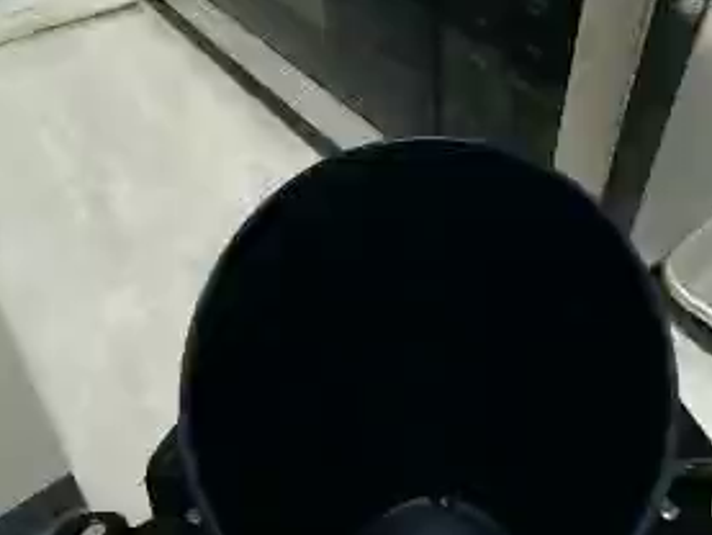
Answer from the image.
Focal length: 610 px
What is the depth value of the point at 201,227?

37.8 cm

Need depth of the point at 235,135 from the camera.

43.2 cm

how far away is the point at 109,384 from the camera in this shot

31.7 cm

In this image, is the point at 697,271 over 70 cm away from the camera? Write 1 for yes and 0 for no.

0

